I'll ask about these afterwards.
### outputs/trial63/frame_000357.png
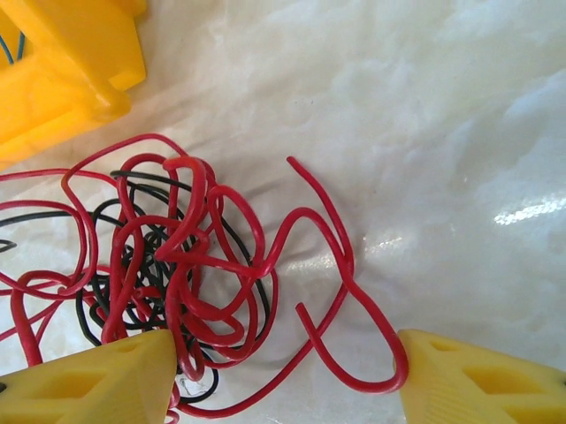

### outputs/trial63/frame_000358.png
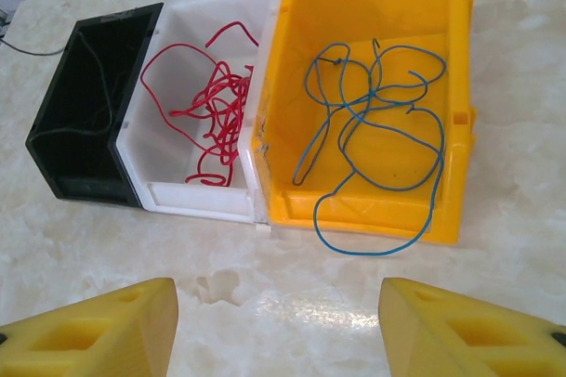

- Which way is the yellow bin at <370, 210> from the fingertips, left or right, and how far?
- Right 0.057 metres.
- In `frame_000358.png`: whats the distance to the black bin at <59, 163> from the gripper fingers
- 0.339 metres.
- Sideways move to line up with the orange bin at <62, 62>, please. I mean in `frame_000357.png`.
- Left 0.067 metres.
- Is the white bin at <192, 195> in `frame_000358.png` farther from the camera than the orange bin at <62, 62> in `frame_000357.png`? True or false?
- True.
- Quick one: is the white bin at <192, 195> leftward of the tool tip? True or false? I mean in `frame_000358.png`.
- True.
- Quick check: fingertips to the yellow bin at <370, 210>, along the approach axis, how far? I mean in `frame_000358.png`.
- 0.118 metres.
